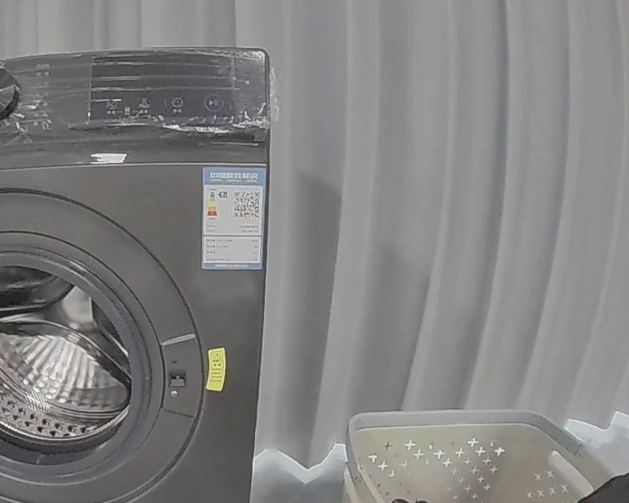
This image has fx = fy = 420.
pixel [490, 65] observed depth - 0.99 m.
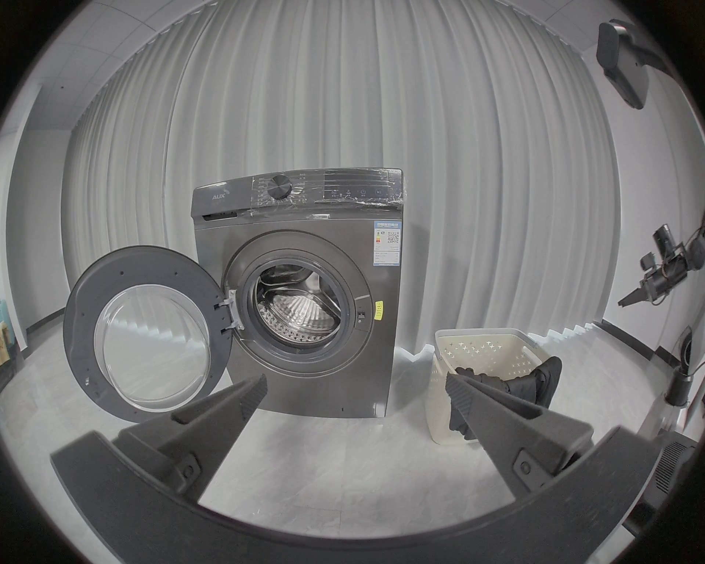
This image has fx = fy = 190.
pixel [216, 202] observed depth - 0.43 m.
